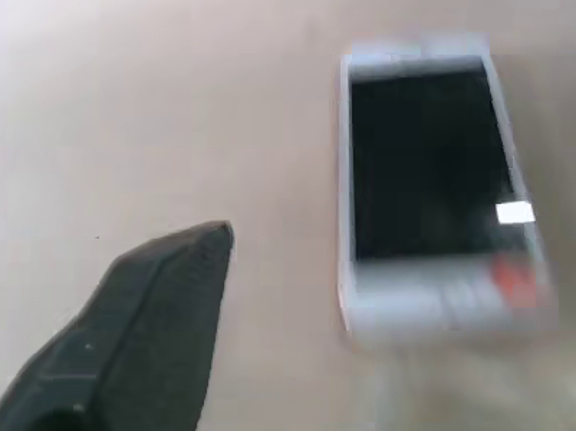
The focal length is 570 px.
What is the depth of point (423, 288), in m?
0.149
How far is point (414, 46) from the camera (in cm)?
20.7
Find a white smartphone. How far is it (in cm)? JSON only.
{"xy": [440, 243], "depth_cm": 15.6}
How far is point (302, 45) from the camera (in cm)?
21.1
